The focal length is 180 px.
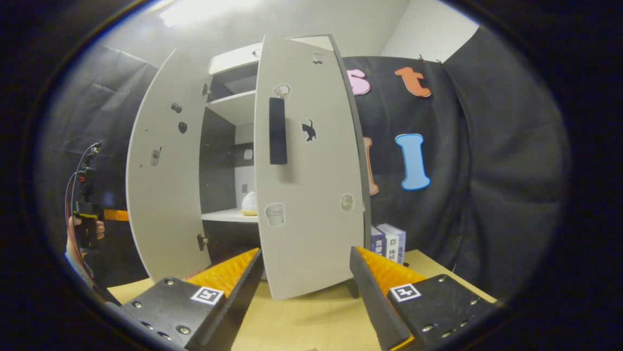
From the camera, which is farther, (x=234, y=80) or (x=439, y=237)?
(x=439, y=237)

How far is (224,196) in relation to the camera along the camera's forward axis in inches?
26.25

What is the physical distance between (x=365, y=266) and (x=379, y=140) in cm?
82.0

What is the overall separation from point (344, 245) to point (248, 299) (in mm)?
324

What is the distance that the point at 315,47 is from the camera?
0.448 metres

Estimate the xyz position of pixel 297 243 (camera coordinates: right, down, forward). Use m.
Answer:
(-0.027, 0.154, 0.322)

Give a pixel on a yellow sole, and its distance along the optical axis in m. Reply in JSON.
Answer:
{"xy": [249, 203], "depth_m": 0.477}

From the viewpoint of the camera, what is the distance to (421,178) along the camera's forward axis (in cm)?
76.9

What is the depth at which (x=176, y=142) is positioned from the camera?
0.375m

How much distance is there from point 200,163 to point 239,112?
30.6 cm

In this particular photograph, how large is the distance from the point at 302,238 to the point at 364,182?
21.1 cm

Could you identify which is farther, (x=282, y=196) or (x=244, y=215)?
(x=244, y=215)

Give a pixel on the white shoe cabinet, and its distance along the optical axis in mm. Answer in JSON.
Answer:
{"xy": [228, 101], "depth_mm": 547}

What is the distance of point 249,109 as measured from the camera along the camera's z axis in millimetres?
646

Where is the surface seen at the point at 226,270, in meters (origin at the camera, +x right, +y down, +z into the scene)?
(-0.061, 0.078, 0.095)

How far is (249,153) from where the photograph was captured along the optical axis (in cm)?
78.2

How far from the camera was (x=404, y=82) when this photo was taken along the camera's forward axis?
2.668ft

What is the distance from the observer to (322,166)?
0.372 m

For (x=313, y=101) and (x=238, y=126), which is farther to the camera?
(x=238, y=126)
